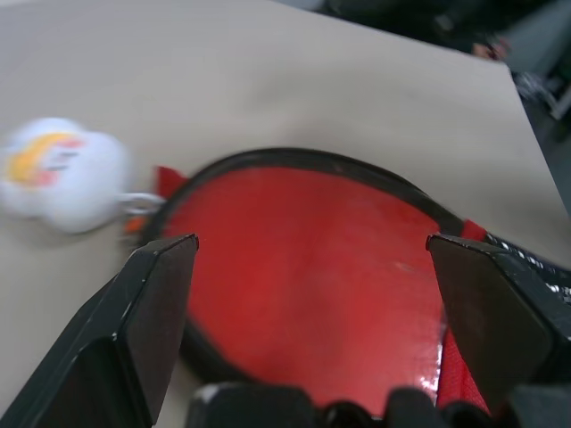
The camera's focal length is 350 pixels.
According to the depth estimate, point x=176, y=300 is 83 millimeters from the camera.
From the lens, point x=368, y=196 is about 248 millimeters away.
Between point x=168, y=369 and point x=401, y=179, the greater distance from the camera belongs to point x=401, y=179.
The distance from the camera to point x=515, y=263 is 74 millimeters.
